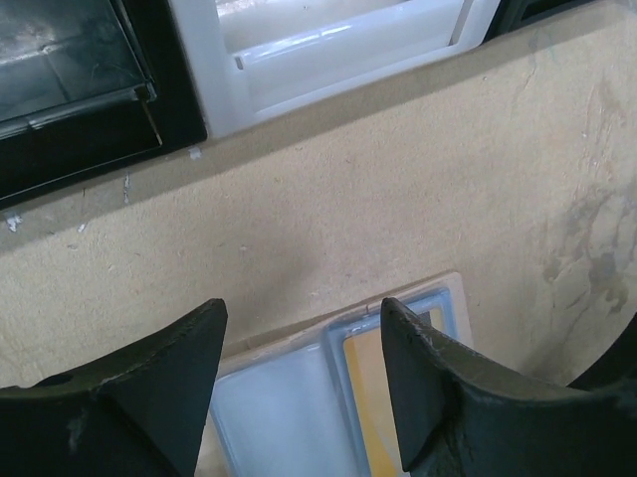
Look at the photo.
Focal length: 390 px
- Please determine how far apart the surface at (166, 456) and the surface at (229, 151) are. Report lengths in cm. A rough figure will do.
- 12 cm
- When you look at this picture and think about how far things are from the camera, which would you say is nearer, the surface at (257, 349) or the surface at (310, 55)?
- the surface at (310, 55)
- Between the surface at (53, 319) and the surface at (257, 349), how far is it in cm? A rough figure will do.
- 8 cm
